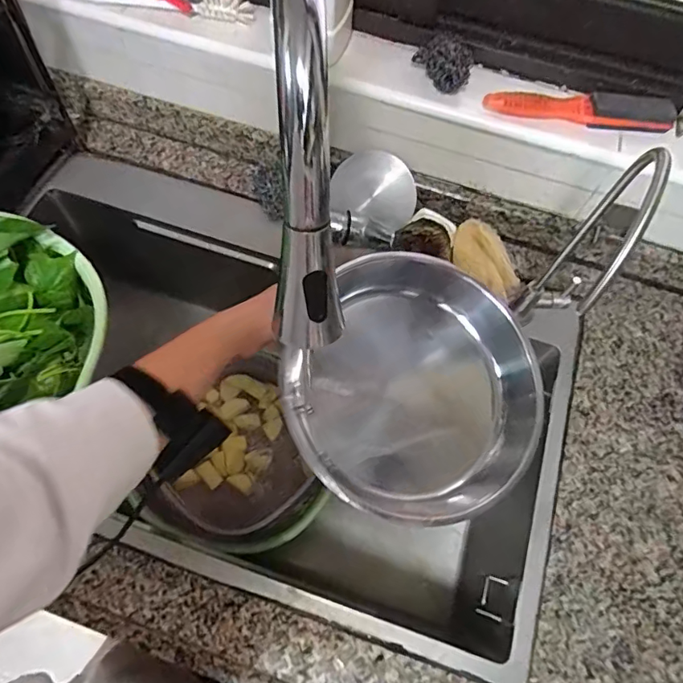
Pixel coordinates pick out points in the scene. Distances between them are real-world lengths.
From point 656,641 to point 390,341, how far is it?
397 mm

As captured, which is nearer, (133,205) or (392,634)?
(392,634)

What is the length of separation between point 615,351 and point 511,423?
21.7 cm

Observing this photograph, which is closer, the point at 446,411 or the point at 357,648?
the point at 357,648

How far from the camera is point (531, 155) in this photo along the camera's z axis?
58.6cm

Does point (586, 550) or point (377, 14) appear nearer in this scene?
point (586, 550)

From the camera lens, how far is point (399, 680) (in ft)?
1.56

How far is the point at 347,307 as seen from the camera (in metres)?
0.57

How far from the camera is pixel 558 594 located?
515 millimetres

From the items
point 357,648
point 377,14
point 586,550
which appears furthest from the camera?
point 377,14

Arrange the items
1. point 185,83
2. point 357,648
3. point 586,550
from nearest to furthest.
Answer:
point 357,648 < point 586,550 < point 185,83

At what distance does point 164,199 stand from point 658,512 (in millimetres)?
722

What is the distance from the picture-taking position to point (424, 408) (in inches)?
24.19

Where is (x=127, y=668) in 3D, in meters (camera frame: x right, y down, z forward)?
(-0.212, 0.324, 0.506)

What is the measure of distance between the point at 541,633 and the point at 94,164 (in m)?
0.79

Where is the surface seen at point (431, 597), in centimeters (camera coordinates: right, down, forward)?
(12.2, 35.0, 69.8)

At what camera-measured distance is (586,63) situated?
59.3 cm

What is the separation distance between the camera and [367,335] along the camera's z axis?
583mm

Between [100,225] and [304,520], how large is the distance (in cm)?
51.2

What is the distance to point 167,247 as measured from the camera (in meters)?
0.78

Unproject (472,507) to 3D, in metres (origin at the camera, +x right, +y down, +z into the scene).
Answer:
(0.124, 0.156, 0.482)

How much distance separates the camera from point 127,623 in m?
0.49

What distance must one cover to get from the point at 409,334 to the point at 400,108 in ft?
0.86
